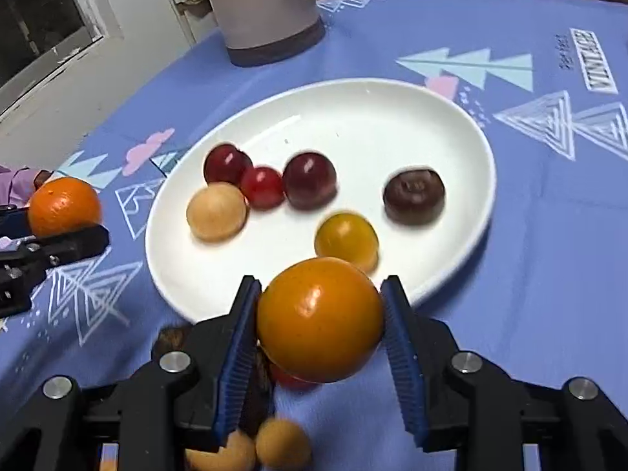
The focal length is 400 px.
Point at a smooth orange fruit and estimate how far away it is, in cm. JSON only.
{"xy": [320, 328], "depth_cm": 10.0}
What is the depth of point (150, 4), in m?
1.371
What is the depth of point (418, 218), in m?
0.248
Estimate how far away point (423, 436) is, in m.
0.062
